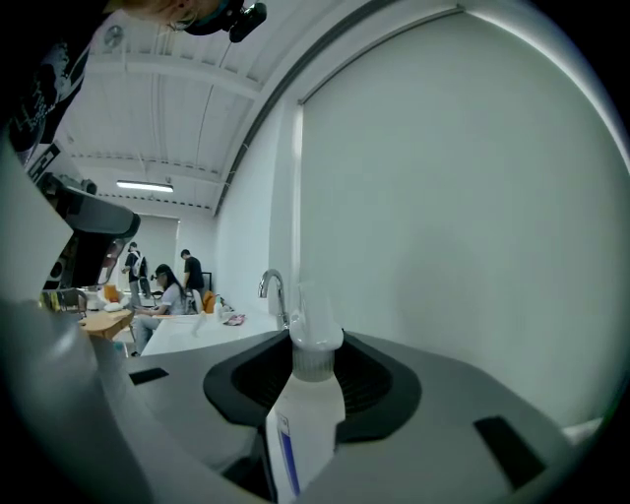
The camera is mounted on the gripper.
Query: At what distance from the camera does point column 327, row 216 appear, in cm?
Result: 71.8 cm, roughly.
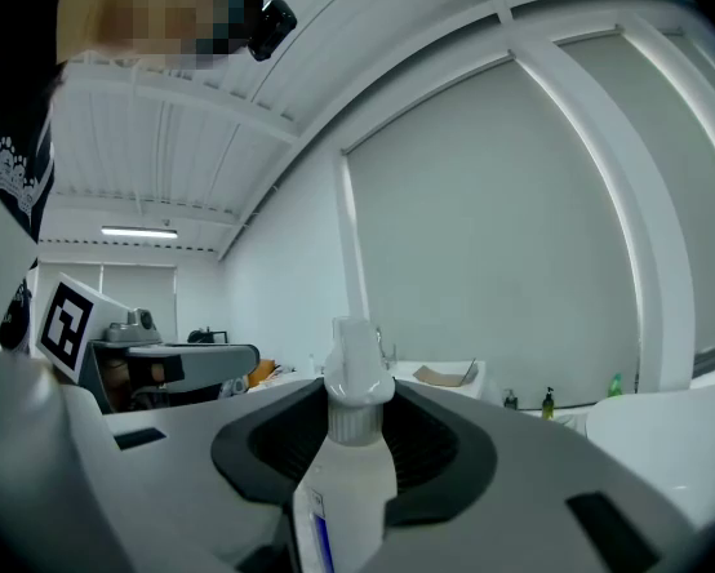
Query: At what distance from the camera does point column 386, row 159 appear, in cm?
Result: 132.1 cm, roughly.
